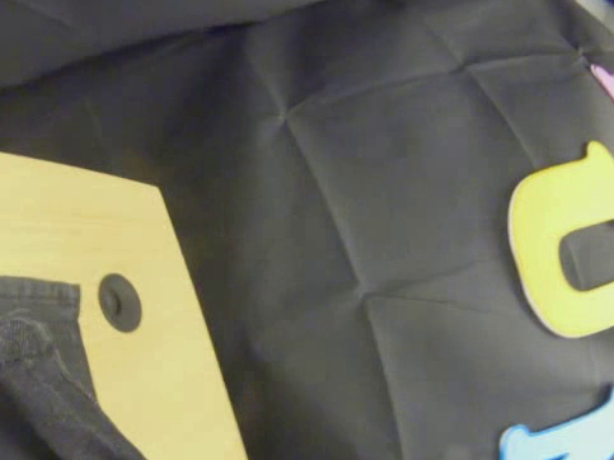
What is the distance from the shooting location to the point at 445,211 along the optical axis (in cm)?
57.4

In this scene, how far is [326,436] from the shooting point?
0.515 m

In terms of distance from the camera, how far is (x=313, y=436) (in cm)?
52.0

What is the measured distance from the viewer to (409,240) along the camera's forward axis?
0.572m

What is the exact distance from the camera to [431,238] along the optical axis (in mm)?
568

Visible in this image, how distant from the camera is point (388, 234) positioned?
58.1 cm

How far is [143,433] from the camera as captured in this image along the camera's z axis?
0.257 meters
